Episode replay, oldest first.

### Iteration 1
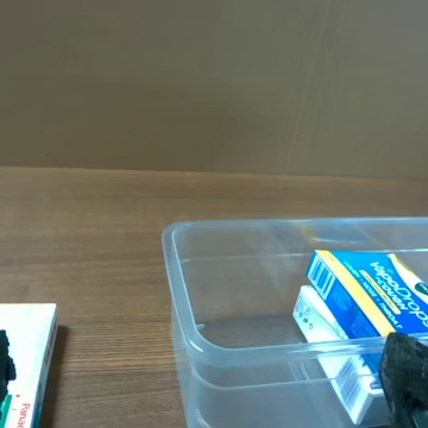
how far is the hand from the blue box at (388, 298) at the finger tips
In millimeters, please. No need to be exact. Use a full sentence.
The blue box at (388, 298) sits 228 millimetres from the gripper's fingertips.

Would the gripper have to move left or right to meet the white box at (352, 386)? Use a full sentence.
The white box at (352, 386) is positioned to the gripper's right.


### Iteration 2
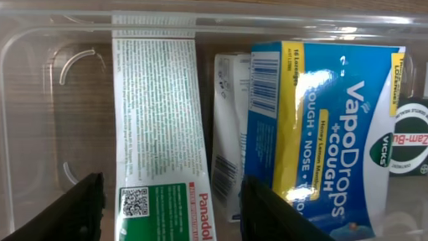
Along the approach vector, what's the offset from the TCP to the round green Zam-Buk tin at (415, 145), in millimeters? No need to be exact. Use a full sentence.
Along where the gripper points, the separation between its tips and the round green Zam-Buk tin at (415, 145) is 98 millimetres.

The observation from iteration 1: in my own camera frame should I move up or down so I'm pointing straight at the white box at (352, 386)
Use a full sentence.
In the gripper's camera frame, the direction toward the white box at (352, 386) is down.

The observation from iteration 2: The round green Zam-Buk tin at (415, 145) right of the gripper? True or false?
true

